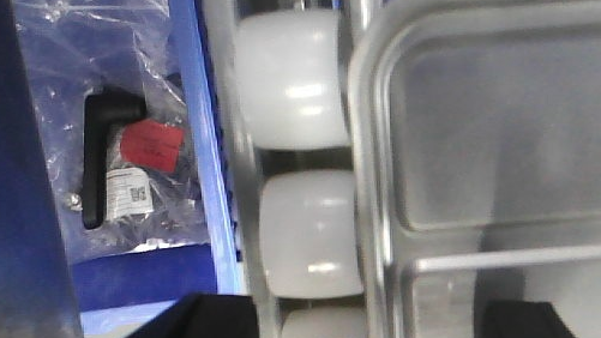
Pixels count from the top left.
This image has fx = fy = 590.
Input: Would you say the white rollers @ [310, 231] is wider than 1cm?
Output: Yes.
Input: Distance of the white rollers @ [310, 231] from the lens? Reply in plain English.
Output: I'd say 12.3cm.
